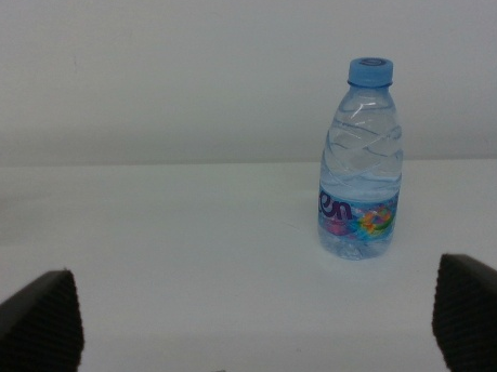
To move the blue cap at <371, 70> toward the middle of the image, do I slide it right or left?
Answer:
Left
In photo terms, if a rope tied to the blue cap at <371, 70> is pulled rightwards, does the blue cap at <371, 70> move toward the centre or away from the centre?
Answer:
Away from the centre
